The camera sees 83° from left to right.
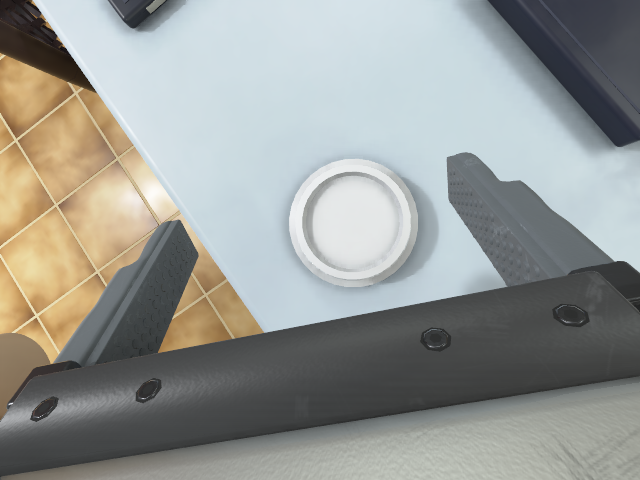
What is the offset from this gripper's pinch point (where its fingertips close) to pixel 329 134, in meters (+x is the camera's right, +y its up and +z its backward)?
(0.010, 0.066, -0.117)

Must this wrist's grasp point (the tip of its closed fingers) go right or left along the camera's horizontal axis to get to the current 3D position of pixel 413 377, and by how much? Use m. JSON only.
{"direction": "right", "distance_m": 0.017}

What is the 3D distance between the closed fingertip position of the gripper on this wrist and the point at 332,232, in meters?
0.105

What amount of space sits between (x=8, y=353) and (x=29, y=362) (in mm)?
13

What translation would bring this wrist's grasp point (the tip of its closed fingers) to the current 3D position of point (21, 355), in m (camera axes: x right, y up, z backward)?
(-0.177, -0.082, -0.065)

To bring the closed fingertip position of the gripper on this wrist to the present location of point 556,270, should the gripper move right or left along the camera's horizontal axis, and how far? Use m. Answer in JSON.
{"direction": "right", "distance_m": 0.056}

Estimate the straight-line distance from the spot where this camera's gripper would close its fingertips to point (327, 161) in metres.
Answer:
0.126

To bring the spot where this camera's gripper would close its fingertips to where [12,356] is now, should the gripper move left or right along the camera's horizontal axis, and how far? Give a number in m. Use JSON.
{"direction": "left", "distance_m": 0.177}

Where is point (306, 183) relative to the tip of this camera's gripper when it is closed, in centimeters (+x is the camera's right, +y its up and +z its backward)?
(-0.7, 2.9, -11.5)

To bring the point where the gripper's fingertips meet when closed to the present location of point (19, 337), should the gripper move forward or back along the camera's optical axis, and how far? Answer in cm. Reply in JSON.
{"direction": "forward", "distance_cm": 7.8}

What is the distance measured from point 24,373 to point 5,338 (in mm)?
28

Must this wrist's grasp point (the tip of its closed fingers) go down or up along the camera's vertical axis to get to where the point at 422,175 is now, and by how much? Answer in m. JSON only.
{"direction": "up", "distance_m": 0.034}

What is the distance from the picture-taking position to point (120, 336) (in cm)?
10.3

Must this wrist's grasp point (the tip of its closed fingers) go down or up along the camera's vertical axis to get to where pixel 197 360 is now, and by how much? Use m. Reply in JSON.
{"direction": "down", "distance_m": 0.035}

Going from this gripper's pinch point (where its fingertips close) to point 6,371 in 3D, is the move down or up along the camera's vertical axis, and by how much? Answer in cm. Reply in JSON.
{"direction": "down", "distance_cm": 8.7}

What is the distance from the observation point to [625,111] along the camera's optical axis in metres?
0.225

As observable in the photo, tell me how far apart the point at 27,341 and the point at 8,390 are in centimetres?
3.8

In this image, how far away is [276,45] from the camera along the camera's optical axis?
0.900ft

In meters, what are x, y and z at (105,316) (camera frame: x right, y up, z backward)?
(-0.063, -0.022, -0.106)

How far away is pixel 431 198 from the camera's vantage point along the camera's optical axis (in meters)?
0.261
